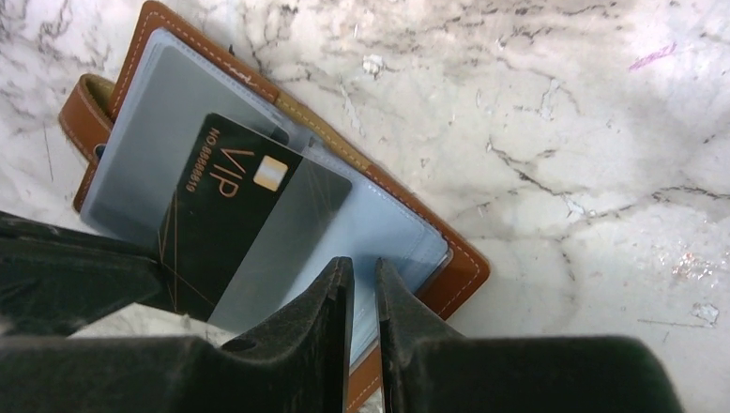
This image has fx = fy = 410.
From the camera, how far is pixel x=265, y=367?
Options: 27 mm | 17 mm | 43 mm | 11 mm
43 mm

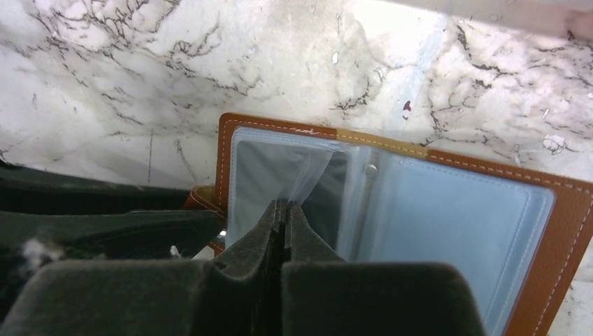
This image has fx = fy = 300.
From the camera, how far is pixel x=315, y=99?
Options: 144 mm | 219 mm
144 mm

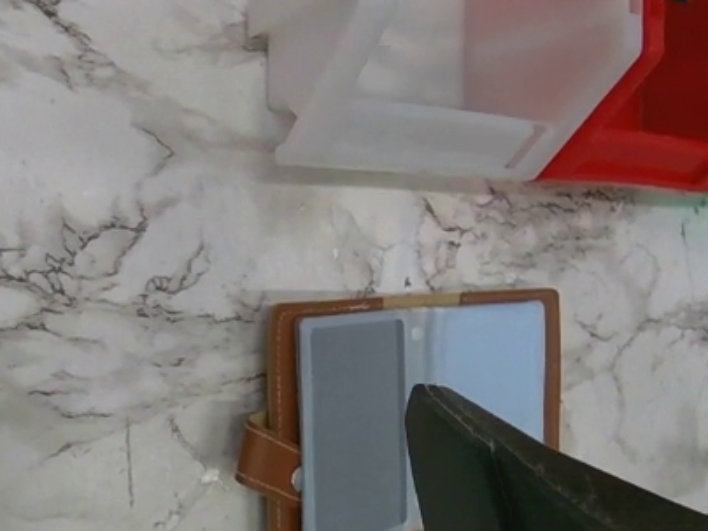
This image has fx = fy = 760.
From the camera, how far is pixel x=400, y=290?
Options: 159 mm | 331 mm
331 mm

